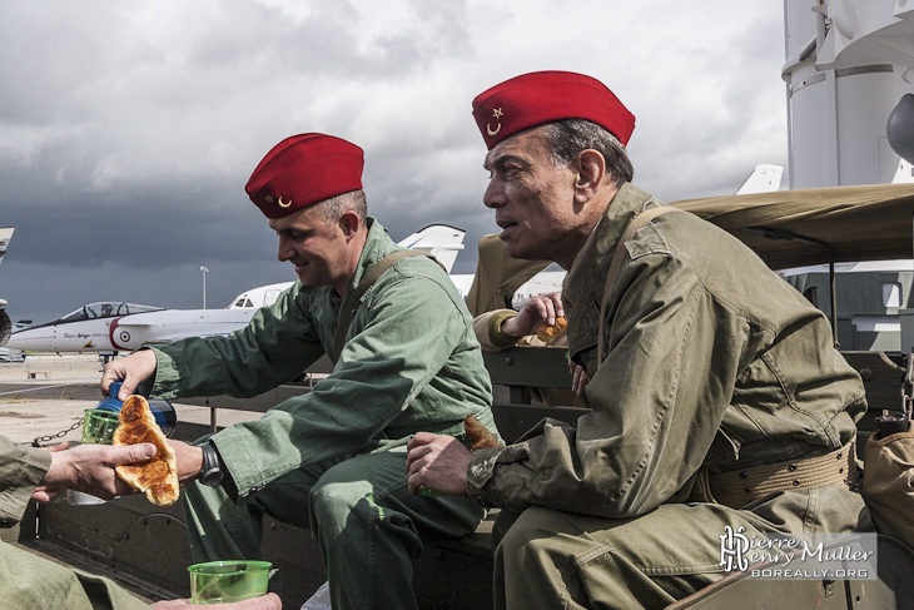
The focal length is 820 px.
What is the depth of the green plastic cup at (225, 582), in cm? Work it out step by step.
Endpoints: (189, 579), (273, 574)
Real span: about 17.4 cm
Apparent span = sqrt((273 - 189)^2 + (579 - 574)^2) = 84 px
Depth = focal length * real span / apparent span = 820 * 17.4 / 84 = 169.9 cm
